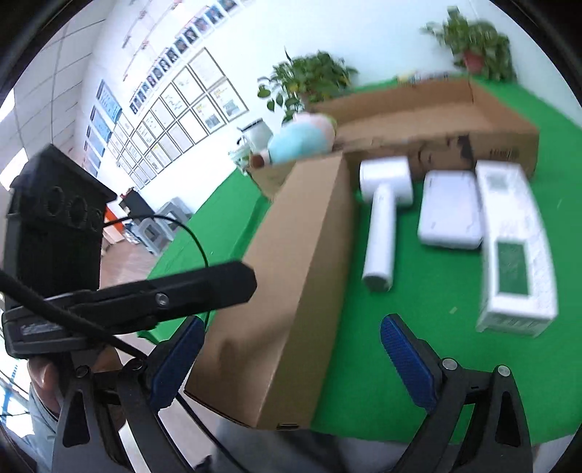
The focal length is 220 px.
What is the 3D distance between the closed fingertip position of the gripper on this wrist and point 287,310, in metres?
0.025

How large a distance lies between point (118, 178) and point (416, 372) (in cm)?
540.0

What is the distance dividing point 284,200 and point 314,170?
0.064 m

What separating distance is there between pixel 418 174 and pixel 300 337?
276 millimetres

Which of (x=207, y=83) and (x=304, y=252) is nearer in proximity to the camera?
(x=304, y=252)

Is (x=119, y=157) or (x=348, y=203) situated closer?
(x=348, y=203)

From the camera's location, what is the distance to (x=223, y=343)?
0.152 metres

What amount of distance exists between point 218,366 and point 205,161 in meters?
2.791

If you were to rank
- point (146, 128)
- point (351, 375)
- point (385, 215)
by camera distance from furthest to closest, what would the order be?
point (146, 128), point (385, 215), point (351, 375)

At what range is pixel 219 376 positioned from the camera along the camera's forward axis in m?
0.133

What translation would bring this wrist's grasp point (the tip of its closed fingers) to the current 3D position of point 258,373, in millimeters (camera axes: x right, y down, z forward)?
(-23, 41, -3)

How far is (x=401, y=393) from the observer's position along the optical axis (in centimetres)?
13.8

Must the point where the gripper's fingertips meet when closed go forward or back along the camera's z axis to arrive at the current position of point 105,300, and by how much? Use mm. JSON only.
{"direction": "back", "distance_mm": 42}

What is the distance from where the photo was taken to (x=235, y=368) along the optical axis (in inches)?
5.25

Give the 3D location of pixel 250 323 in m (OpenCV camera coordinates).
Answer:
(-0.031, 0.053, 0.156)

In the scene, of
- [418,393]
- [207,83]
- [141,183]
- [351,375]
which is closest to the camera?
[418,393]

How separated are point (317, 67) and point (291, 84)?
0.201m

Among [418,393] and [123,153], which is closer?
[418,393]

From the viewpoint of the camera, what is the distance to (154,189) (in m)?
3.414

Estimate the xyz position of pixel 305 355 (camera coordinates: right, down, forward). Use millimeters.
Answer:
(10, 78, 154)

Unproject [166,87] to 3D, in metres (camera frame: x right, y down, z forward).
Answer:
(-1.426, -1.850, 1.716)

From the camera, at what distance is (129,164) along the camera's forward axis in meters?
3.108

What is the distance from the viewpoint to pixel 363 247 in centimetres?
26.5

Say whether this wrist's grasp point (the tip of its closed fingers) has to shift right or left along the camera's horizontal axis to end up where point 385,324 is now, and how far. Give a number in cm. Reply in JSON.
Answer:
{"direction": "right", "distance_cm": 4.7}

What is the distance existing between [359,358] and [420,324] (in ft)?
0.208

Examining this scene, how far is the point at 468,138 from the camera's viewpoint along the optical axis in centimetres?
19.5

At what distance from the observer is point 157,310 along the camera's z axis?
0.101 m
